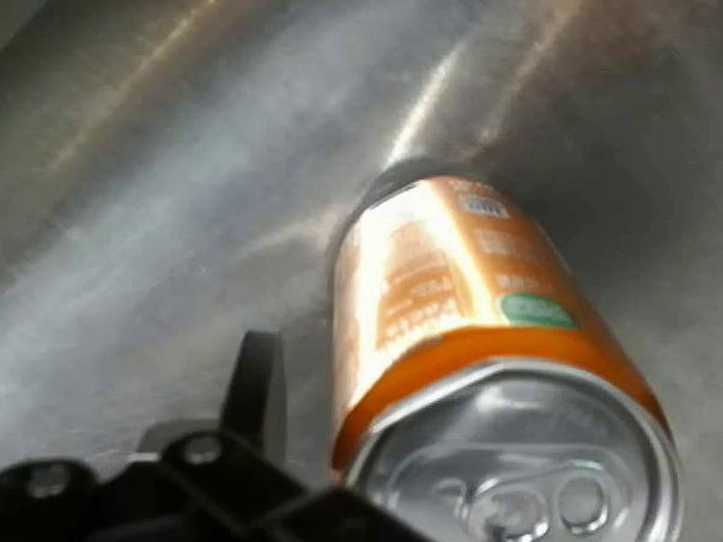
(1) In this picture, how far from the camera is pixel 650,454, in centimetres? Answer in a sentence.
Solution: The z-distance from the camera to pixel 650,454 is 13.4cm.
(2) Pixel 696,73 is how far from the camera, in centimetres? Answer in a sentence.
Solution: Seen from the camera, pixel 696,73 lies at a depth of 21.5cm.
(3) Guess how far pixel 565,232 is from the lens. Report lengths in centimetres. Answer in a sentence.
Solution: The picture puts pixel 565,232 at a depth of 23.1cm.
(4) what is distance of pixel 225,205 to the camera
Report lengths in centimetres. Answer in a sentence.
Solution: The camera is separated from pixel 225,205 by 22.6cm.
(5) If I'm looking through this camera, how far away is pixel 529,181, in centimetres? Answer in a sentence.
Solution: The camera sees pixel 529,181 at a depth of 22.6cm.
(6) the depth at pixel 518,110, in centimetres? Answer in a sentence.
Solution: The scene depth at pixel 518,110 is 22.0cm.
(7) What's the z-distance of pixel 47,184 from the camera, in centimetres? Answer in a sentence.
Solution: The camera's distance to pixel 47,184 comes out to 21.9cm.
